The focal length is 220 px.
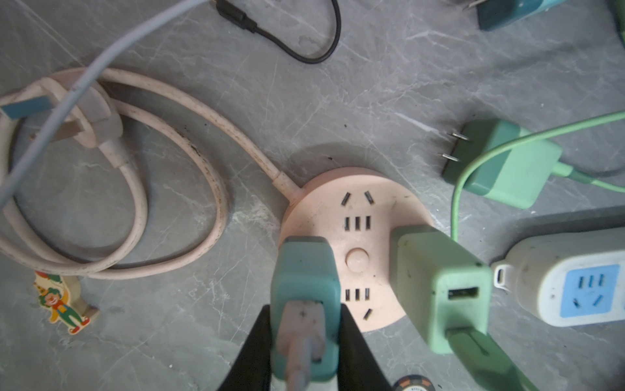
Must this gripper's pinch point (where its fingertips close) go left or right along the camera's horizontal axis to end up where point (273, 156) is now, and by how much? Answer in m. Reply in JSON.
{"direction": "left", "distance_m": 0.021}

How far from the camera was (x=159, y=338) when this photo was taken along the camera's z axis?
0.182 metres

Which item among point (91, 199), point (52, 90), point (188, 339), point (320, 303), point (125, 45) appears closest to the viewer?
point (320, 303)

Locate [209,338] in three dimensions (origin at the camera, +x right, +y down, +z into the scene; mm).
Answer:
(-79, 114, 182)

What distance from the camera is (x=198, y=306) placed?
17.5 cm

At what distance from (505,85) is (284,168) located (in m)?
0.152

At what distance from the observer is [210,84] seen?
14.0cm

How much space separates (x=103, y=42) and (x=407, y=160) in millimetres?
206

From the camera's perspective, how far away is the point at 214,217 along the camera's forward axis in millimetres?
159

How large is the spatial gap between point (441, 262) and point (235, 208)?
5.00 inches

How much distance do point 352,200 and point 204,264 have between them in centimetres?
12.0

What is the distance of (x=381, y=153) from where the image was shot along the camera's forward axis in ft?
0.492

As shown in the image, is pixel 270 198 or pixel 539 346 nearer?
pixel 270 198

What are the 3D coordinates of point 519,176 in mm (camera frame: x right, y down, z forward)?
(125, -8, 127)

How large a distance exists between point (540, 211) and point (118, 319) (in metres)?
0.334

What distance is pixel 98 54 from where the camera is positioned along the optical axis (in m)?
0.136

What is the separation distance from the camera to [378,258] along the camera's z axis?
13.5 centimetres

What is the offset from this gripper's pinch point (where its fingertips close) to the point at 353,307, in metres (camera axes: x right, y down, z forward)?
(0.032, 0.019, 0.048)

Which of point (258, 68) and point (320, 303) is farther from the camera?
point (258, 68)

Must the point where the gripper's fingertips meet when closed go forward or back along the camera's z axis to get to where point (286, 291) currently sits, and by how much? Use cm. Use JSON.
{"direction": "back", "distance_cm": 1.8}

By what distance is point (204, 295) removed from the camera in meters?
0.173

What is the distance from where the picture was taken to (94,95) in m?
0.116

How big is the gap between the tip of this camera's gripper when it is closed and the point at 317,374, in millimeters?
34

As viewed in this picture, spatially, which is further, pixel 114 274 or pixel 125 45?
pixel 114 274

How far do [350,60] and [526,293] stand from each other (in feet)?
0.619

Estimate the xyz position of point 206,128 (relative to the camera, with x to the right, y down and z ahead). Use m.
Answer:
(-0.065, -0.039, 0.146)

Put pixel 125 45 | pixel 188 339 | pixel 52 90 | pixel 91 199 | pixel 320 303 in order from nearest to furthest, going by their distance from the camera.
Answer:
pixel 320 303 → pixel 52 90 → pixel 125 45 → pixel 91 199 → pixel 188 339
